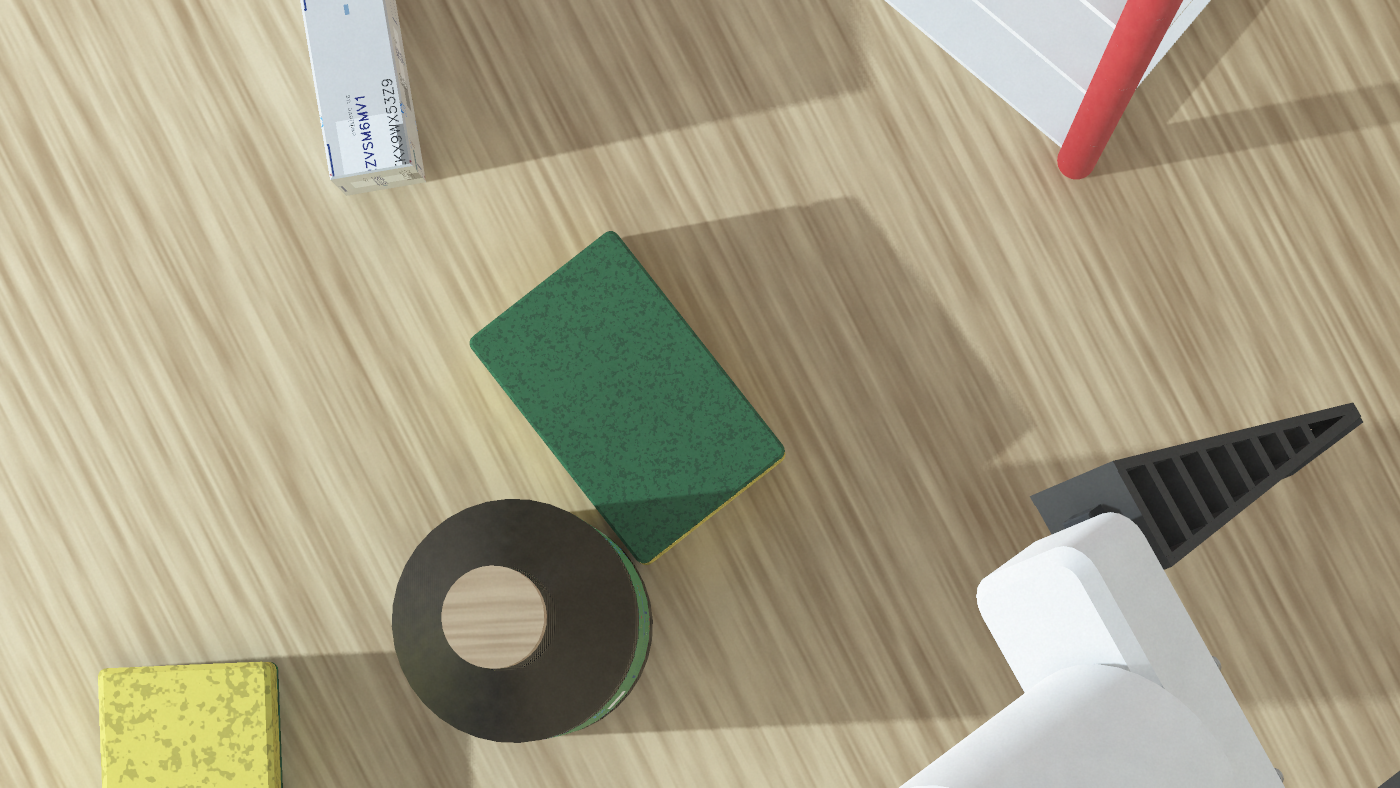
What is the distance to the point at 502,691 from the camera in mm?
1788

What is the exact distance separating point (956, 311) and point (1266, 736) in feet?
0.59

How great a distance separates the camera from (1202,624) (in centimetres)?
200.7

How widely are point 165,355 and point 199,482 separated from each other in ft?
0.15

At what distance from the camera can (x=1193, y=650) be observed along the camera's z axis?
5.028ft

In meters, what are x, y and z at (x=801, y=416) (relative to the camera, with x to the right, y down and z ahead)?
(0.035, 0.008, 2.013)

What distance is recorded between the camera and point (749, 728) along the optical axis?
6.589 ft

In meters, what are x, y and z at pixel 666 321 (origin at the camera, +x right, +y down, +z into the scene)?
(-0.011, -0.024, 1.979)

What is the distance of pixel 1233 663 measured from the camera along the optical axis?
2006 millimetres

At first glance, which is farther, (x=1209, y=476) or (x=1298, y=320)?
(x=1298, y=320)

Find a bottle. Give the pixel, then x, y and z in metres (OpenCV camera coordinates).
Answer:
(520, 622), at (-0.052, 0.067, 1.711)

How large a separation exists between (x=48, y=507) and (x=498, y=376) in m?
0.17

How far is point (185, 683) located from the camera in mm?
1981

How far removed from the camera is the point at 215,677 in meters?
1.98

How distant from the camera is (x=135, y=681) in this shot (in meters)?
1.98

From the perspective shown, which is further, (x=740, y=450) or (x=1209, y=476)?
(x=740, y=450)

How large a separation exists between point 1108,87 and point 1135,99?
1.004ft
